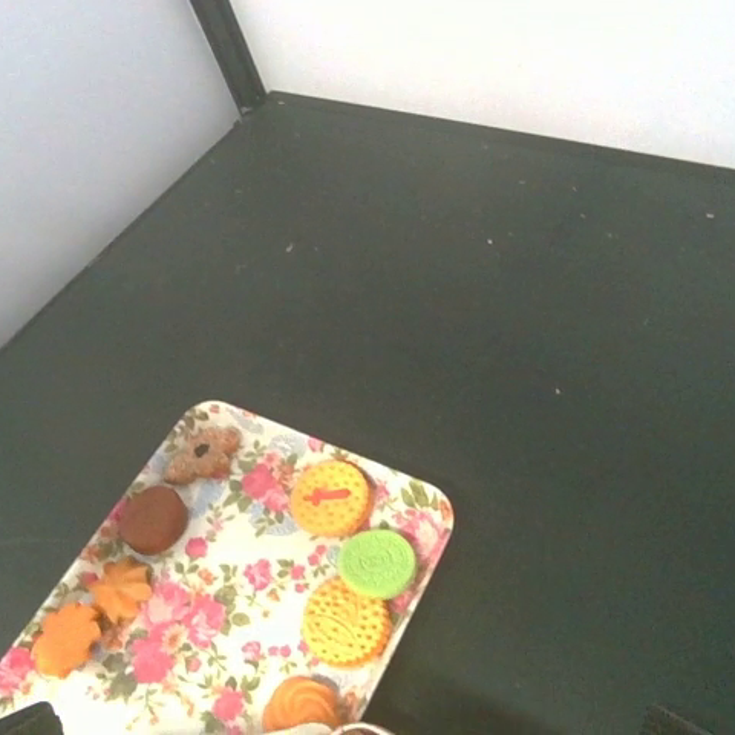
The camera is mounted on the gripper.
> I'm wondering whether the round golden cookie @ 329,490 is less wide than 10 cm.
Yes
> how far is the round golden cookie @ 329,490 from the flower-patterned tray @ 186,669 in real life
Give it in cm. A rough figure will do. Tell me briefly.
Around 13 cm, point to point.
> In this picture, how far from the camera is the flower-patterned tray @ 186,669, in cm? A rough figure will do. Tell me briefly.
Approximately 38 cm.
